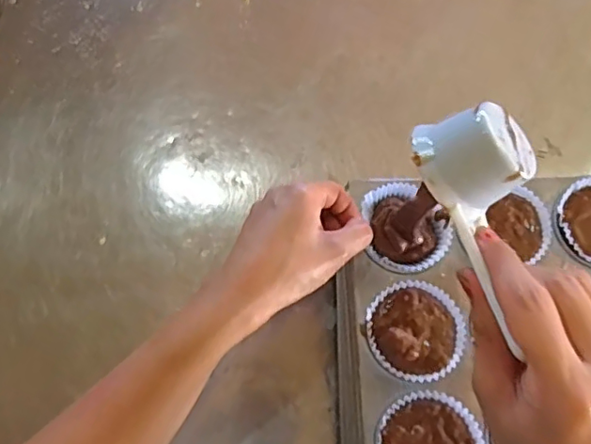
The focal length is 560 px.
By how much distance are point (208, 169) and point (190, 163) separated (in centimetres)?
1.9

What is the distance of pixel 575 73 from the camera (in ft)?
1.965

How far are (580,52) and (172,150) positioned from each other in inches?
17.71

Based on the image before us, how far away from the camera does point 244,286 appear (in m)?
0.365

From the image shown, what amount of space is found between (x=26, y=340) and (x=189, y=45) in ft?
1.083

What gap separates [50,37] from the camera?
1.885 ft

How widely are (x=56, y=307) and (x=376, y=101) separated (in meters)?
0.368

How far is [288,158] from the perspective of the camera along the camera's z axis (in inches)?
21.83

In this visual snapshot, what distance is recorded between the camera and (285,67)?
58.1cm

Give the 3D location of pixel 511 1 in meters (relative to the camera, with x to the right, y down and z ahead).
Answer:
(0.240, -0.246, 0.613)

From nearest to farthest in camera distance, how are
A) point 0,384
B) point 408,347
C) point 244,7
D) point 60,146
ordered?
1. point 408,347
2. point 0,384
3. point 60,146
4. point 244,7

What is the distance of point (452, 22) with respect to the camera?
0.604 metres

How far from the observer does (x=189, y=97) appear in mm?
563

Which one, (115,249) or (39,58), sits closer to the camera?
(115,249)

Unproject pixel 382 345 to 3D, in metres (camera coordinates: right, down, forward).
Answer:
(0.063, 0.089, 0.419)

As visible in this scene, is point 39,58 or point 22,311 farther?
point 39,58

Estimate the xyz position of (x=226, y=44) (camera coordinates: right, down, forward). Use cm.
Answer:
(-7.5, -19.1, 58.5)

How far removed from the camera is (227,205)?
1.763ft

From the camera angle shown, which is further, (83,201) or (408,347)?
(83,201)

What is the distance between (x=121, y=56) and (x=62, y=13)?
3.39 inches

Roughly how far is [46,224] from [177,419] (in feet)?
0.831

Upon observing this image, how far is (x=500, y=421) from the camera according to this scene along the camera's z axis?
0.866ft

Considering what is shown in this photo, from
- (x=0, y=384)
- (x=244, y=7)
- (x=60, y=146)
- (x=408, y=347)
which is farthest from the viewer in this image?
(x=244, y=7)
